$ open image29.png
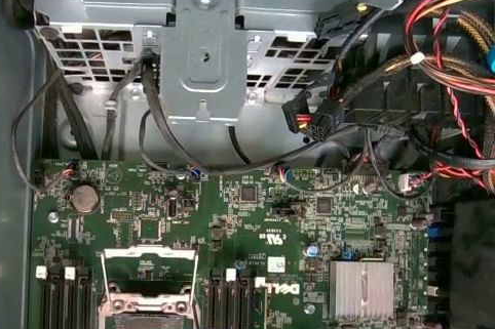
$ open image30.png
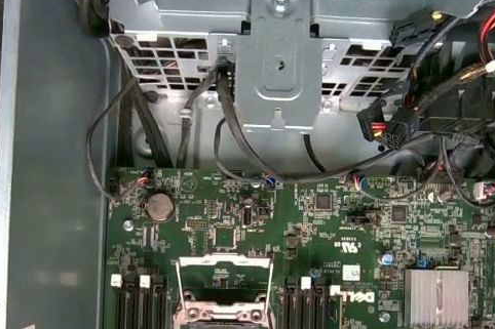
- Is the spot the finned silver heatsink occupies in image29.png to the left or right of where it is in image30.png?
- Left.
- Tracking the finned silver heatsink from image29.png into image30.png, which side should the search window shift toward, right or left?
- Right.
